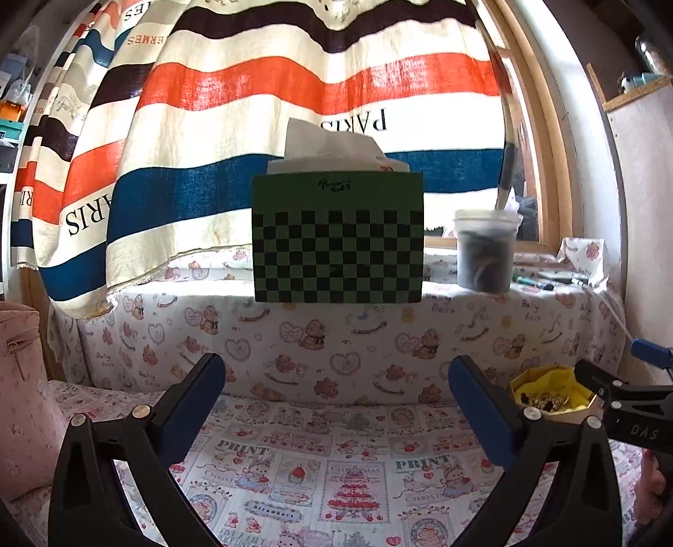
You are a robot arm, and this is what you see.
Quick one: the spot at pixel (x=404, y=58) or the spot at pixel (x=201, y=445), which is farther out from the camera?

The more distant is the spot at pixel (x=404, y=58).

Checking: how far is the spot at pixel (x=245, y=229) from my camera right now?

Depth: 27.6 cm.

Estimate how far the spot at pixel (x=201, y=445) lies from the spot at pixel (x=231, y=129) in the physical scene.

That's roughly 34.4 cm.

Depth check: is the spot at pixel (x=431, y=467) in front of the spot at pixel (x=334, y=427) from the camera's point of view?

Yes.

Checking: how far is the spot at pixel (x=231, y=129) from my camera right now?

It's 25.7 cm away.

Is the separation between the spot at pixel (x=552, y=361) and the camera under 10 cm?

No.

